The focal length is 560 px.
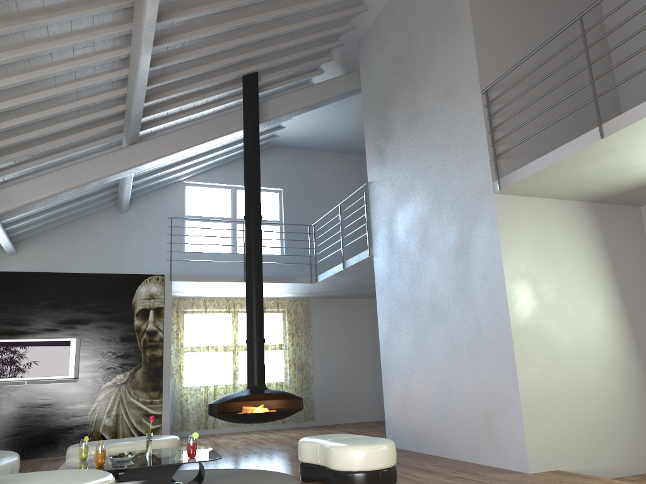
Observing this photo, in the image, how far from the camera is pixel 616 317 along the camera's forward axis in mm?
5500

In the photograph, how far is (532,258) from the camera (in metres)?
5.31

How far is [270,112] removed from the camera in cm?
845

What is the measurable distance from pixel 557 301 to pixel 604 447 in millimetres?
1359

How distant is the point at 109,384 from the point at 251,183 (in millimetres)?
3687

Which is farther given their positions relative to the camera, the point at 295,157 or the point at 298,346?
the point at 298,346

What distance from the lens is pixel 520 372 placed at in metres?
4.94

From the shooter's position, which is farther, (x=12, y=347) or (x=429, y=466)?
(x=12, y=347)

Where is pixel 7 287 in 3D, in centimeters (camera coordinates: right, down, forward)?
(-453, 66, 805)

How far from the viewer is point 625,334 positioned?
549 centimetres

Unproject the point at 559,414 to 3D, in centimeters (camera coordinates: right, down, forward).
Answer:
(210, 154, 498)

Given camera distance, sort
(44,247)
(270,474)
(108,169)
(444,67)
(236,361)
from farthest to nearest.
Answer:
(236,361)
(44,247)
(108,169)
(444,67)
(270,474)

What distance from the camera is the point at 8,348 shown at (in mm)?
7820

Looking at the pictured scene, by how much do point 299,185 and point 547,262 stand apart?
287 inches

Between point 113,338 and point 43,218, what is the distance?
268 cm

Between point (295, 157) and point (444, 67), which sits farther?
point (295, 157)

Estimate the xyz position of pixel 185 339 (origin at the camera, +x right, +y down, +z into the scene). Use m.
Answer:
(-3.80, 2.69, 15.42)

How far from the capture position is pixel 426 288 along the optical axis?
6378mm

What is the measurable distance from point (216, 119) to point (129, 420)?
15.0 feet

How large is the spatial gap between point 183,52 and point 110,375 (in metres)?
4.78

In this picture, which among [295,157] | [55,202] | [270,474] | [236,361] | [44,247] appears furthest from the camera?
[236,361]

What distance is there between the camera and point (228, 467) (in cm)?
593

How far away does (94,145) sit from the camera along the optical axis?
7576 mm
